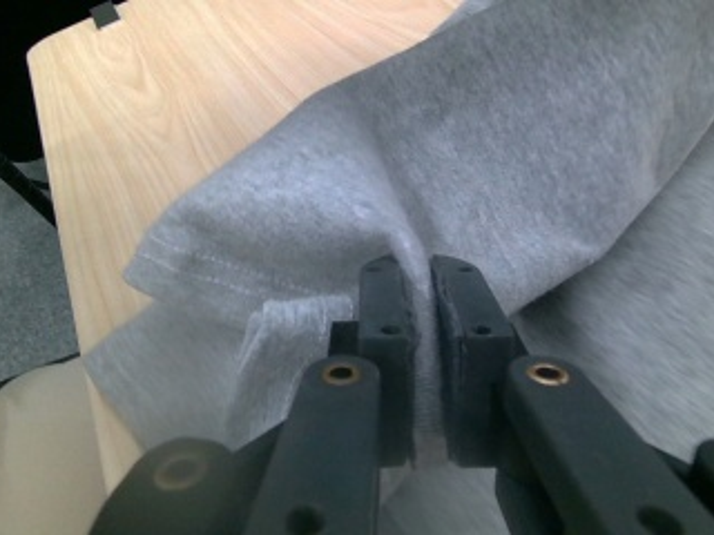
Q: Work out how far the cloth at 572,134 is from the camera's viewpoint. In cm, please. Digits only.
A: 15.4
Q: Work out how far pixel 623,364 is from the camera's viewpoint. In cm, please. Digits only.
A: 14.8
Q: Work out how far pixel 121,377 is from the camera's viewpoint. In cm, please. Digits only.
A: 17.9
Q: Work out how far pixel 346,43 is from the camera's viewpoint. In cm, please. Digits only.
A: 30.5
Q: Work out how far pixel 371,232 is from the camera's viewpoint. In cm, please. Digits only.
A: 11.7
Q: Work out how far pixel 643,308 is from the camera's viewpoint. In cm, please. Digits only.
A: 15.7
